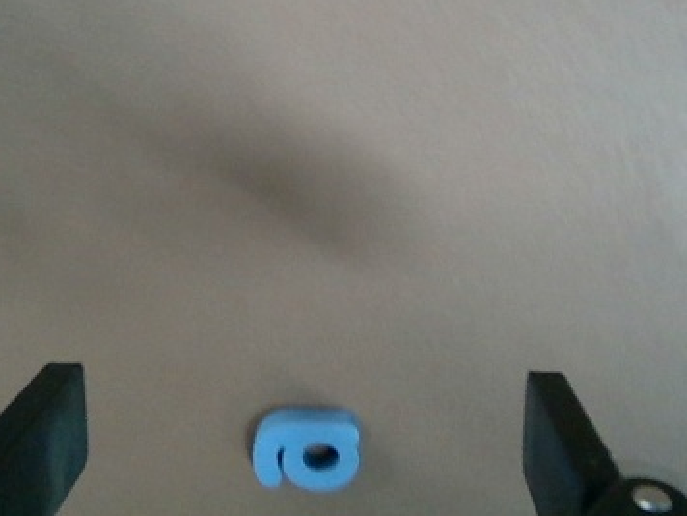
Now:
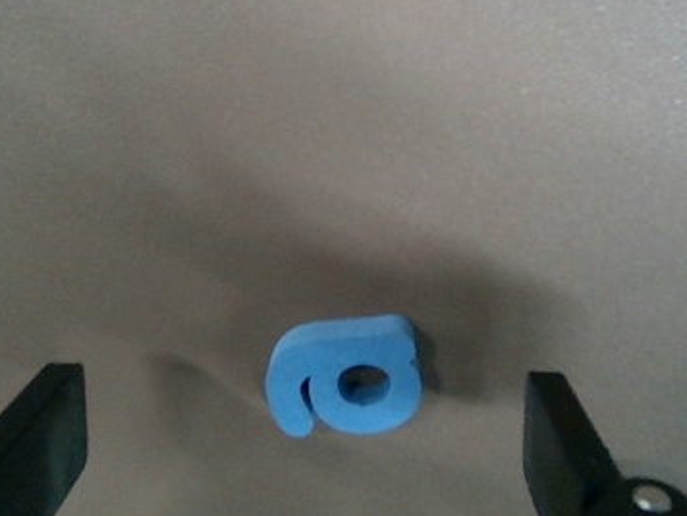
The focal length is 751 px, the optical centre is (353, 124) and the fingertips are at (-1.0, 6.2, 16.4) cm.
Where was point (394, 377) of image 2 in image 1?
[343, 455]
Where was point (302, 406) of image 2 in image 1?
[275, 467]
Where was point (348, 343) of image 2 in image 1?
[313, 427]
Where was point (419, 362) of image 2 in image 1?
[361, 446]
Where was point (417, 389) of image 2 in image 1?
[355, 464]
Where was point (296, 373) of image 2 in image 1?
[274, 443]
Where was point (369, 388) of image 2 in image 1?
[324, 461]
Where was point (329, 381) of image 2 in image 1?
[296, 452]
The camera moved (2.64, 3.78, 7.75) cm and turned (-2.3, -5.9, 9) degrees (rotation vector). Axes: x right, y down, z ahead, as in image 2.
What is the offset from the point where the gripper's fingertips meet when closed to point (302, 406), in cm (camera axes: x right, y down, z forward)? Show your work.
In image 1: (275, 467)
Lens distortion: small
With the camera's turn undone = (275, 467) rotated by (2.3, 5.9, -9) degrees = (404, 433)
Parallax in x = 404 - 302 = 102 px
Pixels from centre = 404 - 353 = 51 px
Depth = (focal length * move right - pixels from centre * move ahead) / parallax = (751 * 2.64 - 51 * 7.75) / 102 = (1982.64 - 395.25) / 102 = 1587.39 / 102 = 15.6 cm
Right of the camera = (x - centre x) * depth / focal length = (302 - 353) * 15.6 / 751 = -1.1 cm
Down from the camera = (y - centre y) * depth / focal length = (406 - 124) * 15.6 / 751 = 5.9 cm
Offset = (right, down, depth) - fingertips = (-1.1, 5.9, 15.6) - (-1.0, 6.2, 16.4) = (-0.1, -0.3, -0.8) cm
Between the fingers? yes
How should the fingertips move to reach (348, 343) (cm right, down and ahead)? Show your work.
In image 1: (313, 427)
Lens distortion: small
With the camera's turn undone = (313, 427) rotated by (2.3, 5.9, -9) degrees = (435, 390)
Parallax in x = 435 - 348 = 87 px
Pixels from centre = 435 - 353 = 82 px
Depth = (focal length * move right - pixels from centre * move ahead) / parallax = (751 * 2.64 - 82 * 7.75) / 87 = (1982.64 - 635.5) / 87 = 1347.14 / 87 = 15.5 cm
Right of the camera = (x - centre x) * depth / focal length = (348 - 353) * 15.5 / 751 = -0.1 cm
Down from the camera = (y - centre y) * depth / focal length = (343 - 124) * 15.5 / 751 = 4.5 cm
Offset = (right, down, depth) - fingertips = (-0.1, 4.5, 15.5) - (-1.0, 6.2, 16.4) = (0.9, -1.7, -0.9) cm
Between the fingers? maybe
